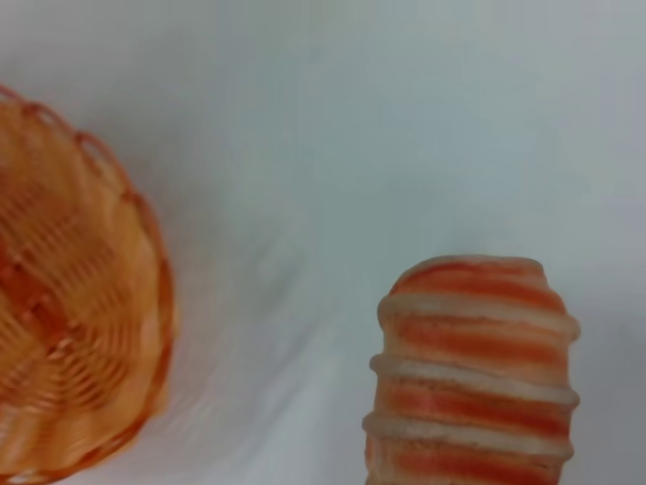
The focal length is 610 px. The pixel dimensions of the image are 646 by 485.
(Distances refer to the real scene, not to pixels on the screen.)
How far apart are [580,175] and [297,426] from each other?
0.169 m

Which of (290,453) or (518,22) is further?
(518,22)

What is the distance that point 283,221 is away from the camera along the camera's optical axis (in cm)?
28.5

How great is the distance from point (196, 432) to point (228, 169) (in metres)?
0.121

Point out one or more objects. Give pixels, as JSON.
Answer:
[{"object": "loaf", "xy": [469, 384]}]

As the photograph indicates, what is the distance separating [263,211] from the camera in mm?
287

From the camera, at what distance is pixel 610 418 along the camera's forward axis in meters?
0.249

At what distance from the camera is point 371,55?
306mm

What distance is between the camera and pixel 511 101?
0.293 metres

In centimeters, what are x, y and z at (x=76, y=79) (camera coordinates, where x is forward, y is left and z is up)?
(31.6, 13.0, 8.4)

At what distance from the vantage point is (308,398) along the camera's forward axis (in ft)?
0.857

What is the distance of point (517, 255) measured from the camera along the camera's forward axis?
0.890 ft

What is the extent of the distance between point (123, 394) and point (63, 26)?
19.9cm

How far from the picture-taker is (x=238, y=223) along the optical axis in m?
0.287

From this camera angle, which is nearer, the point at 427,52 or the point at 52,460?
the point at 52,460

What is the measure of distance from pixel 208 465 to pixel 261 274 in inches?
3.30

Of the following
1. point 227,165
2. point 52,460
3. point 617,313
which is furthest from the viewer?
point 227,165

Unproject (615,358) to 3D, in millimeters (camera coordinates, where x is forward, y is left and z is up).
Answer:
(255, -118, -47)
